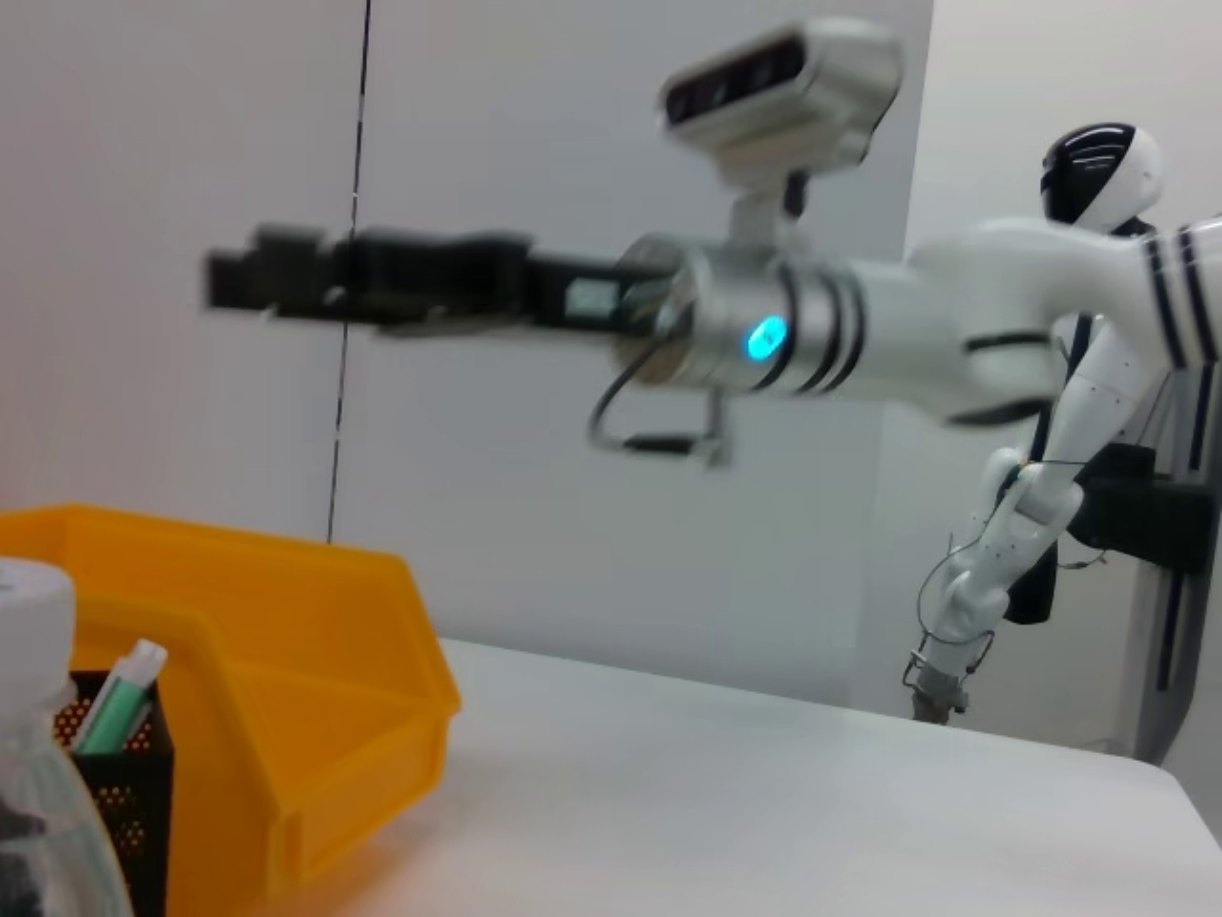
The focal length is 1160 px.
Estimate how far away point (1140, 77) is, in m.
2.33
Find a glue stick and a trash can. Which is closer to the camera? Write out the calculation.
Glue stick: at (121, 694), depth ≈ 33.7 cm
Trash can: at (289, 652), depth ≈ 52.5 cm
Comparison: 33.7 < 52.5
Closer: glue stick
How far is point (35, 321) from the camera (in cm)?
83.3
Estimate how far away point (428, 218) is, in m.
0.86
